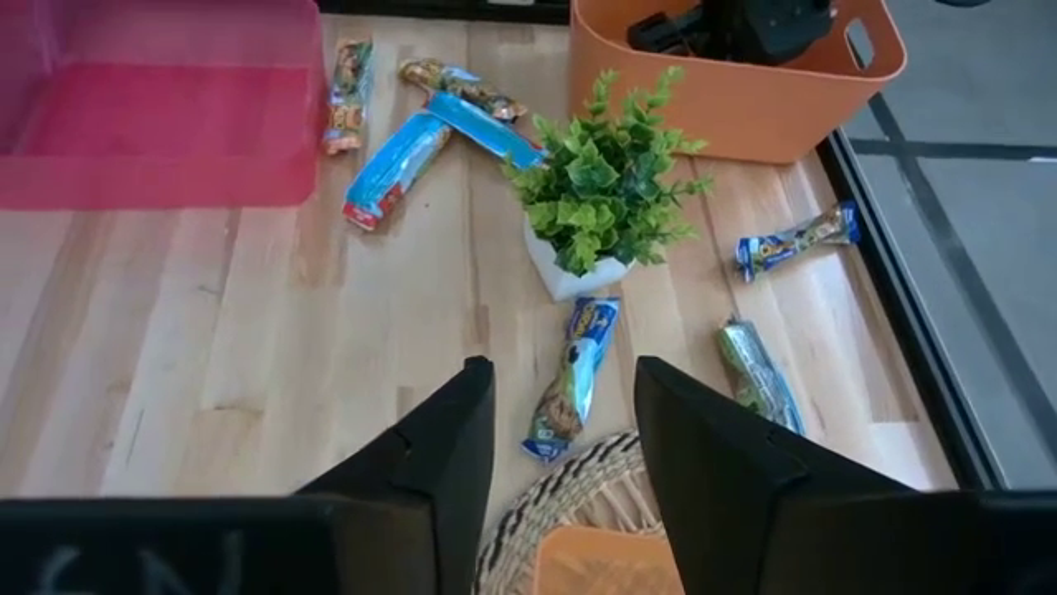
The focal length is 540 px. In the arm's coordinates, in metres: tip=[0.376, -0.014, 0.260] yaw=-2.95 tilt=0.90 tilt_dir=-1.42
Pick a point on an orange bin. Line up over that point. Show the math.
Orange bin: at (762, 109)
Spot straight below the gripper: (518, 538)
Offset right in the image ≈ 0.197 m
Offset up in the image ≈ 0.322 m
Image right, in the arm's axes = (cos(yaw), sin(yaw)) = (cos(-2.95), sin(-2.95)) = (-0.982, -0.190)
Image up, in the arm's axes = (-sin(yaw), cos(yaw)) = (0.190, -0.982)
Move = offset right × image right + offset up × image up = 0.197 × (-0.982, -0.190) + 0.322 × (0.190, -0.982) = (-0.132, -0.354) m
New position = tip + move = (0.376, -0.014) + (-0.132, -0.354) = (0.244, -0.368) m
Length of the move = √((-0.132)² + (-0.354)²) = 0.378 m
Lined up already (within 0.02 m)? 0.378 ≥ 0.02, so no
